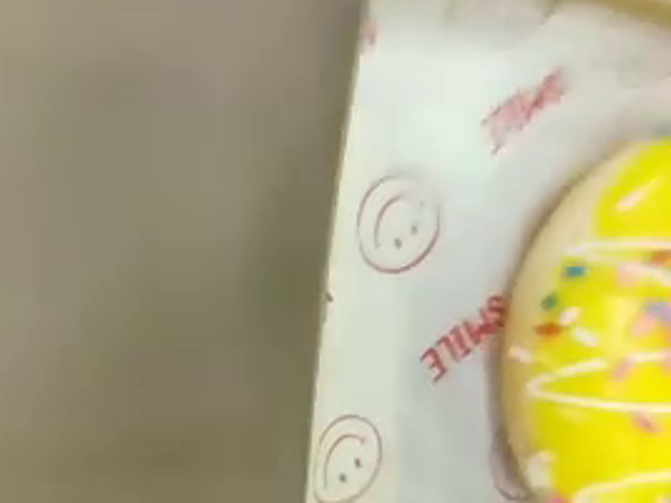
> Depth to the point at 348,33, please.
That's 292 mm.
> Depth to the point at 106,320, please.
That's 288 mm.
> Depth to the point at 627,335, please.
That's 176 mm.
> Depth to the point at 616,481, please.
That's 179 mm.
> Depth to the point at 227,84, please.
That's 288 mm.
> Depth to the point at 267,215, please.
That's 293 mm.
